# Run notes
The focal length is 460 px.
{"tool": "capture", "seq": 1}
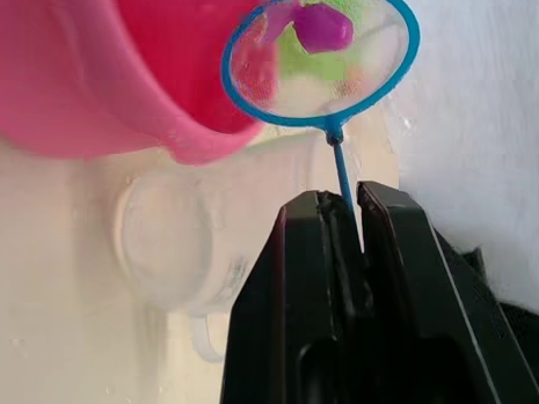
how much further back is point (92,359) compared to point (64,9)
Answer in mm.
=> 95 mm
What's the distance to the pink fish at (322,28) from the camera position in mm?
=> 171 mm
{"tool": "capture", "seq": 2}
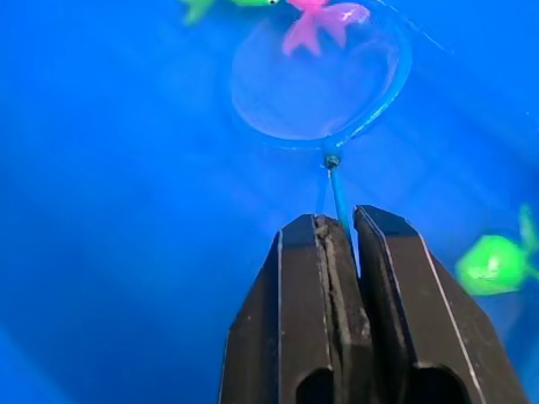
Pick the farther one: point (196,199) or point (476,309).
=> point (196,199)
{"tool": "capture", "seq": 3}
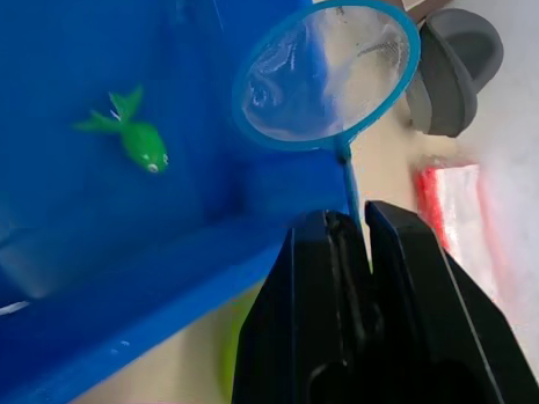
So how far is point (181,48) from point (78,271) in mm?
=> 132 mm
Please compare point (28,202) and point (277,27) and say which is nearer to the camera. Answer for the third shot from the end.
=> point (277,27)
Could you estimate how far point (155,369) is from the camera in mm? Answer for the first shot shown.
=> 254 mm
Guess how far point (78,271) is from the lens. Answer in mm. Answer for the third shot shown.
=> 207 mm
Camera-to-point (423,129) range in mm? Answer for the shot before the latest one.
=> 161 mm
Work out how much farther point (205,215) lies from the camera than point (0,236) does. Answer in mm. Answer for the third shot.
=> 65 mm
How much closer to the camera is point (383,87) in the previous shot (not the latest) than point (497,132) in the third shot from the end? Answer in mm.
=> 512 mm
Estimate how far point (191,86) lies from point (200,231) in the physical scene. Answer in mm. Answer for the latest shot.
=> 83 mm
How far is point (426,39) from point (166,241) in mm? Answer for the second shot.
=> 118 mm
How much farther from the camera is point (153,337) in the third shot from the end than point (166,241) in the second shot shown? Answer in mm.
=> 106 mm
